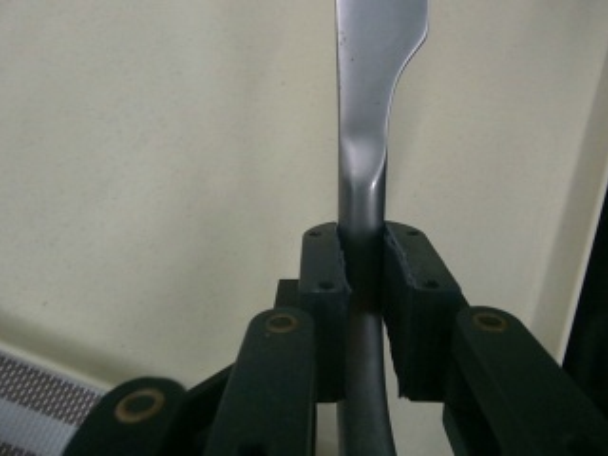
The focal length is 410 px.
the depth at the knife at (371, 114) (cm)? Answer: 9.6cm, roughly.
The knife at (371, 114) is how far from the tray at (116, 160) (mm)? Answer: Best guess: 104mm.
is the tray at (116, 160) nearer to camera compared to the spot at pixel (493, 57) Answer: yep
